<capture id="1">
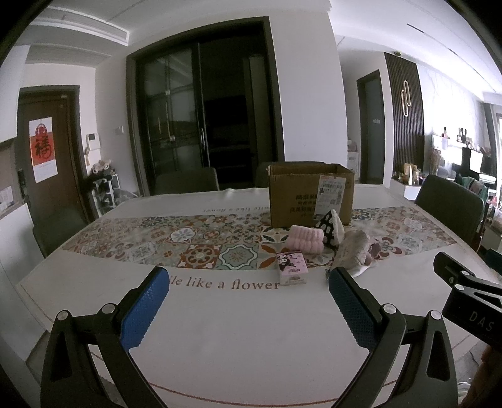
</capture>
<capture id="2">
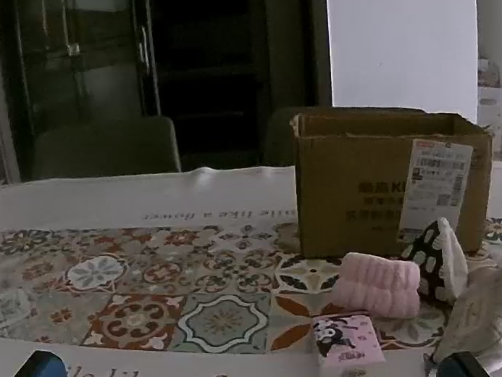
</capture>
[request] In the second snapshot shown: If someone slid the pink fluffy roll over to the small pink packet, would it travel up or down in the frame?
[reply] Down.
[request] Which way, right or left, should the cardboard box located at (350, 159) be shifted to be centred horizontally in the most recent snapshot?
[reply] Left.
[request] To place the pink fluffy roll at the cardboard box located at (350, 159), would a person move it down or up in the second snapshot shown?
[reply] Up.
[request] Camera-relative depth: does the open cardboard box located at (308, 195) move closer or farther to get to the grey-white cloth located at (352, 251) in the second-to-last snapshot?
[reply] Closer.
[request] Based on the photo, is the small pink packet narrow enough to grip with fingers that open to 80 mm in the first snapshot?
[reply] Yes.
